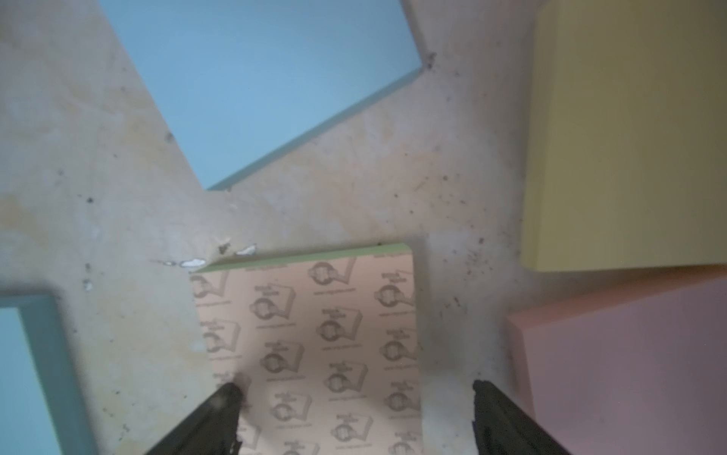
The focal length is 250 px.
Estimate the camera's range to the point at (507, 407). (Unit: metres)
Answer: around 0.078 m
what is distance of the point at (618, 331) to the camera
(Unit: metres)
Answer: around 0.091 m
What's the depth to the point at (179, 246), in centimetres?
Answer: around 9.4 cm
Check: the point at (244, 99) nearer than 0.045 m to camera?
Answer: no
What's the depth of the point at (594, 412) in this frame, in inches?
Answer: around 3.9 in
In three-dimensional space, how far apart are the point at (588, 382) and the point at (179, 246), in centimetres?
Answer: around 15.9 cm
